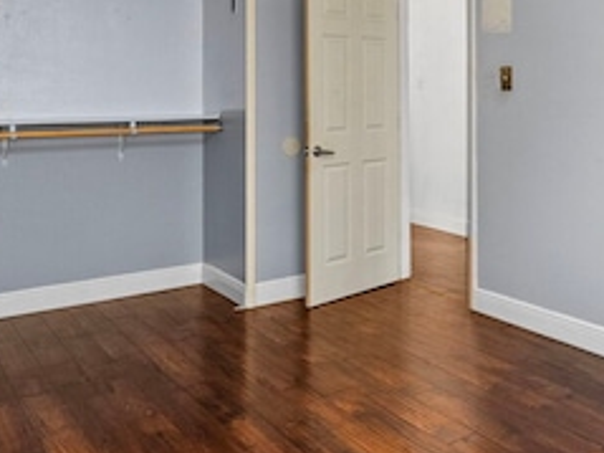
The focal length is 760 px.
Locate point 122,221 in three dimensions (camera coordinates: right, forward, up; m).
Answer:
(-1.08, 5.11, 0.07)

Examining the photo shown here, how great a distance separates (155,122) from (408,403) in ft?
8.14

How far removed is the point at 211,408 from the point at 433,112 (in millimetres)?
4401

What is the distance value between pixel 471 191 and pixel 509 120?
522 millimetres

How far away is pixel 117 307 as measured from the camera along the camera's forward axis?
4930 millimetres

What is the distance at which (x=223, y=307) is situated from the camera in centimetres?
481

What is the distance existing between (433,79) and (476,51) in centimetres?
286

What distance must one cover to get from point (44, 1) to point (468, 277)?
306cm

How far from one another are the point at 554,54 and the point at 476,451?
2001 mm

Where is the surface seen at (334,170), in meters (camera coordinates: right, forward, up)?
(0.22, 4.65, 0.35)

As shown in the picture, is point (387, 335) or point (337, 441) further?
point (387, 335)

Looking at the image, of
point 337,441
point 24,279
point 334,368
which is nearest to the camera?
point 337,441

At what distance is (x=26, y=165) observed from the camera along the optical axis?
15.9 feet

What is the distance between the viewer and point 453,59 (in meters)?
6.76

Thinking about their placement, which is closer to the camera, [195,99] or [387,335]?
[387,335]

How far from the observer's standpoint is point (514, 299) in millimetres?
4181

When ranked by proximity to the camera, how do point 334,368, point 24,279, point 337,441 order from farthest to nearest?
point 24,279 > point 334,368 > point 337,441

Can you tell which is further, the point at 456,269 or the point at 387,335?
the point at 456,269

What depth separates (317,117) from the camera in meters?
4.49

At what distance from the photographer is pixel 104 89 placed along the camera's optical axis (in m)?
4.91

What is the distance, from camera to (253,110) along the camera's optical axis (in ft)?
15.0

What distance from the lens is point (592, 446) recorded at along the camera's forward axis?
2.77m

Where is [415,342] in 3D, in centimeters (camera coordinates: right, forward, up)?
(61, 400, -59)
